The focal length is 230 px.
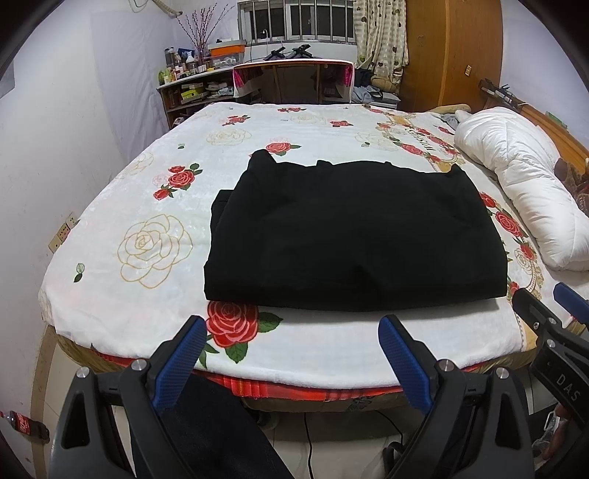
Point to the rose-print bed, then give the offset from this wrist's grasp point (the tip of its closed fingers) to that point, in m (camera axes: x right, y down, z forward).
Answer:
[154, 236], offset (-0.304, -0.072, 0.308)

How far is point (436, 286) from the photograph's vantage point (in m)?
0.31

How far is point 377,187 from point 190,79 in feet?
5.86

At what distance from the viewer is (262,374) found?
28.4 centimetres

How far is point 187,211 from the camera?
0.50 metres

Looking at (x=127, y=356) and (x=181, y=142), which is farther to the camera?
(x=181, y=142)

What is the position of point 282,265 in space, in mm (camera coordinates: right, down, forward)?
(-13, 20, 355)

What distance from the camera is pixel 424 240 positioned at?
35.8 centimetres

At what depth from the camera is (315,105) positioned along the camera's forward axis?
1.13 metres

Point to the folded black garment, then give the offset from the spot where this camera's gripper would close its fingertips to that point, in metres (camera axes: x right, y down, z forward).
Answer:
(353, 236), offset (0.109, -0.064, 0.251)

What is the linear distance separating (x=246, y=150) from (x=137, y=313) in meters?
0.62

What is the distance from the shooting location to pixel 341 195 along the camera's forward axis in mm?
444

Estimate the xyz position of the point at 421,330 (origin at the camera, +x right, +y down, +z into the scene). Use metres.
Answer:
(0.212, 0.125, 0.307)

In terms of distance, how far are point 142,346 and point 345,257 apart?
0.37 m

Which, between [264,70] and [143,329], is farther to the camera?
[264,70]

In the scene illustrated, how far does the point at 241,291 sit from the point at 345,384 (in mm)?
203

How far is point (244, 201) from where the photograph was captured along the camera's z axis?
0.43 meters

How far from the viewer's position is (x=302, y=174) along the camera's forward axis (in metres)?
0.50

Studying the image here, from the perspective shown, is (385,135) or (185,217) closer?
(185,217)
